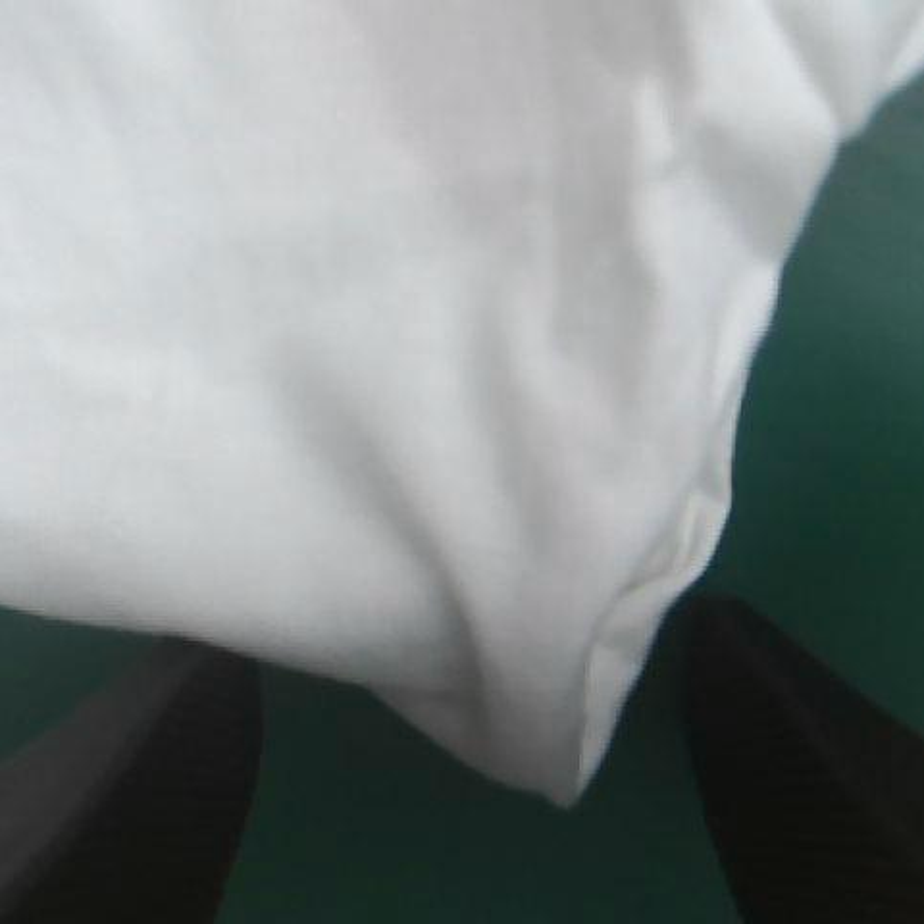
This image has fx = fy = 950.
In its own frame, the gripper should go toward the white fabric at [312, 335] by 1.8 cm left and 4.3 cm up.
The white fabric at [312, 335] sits 11.1 cm from the camera.
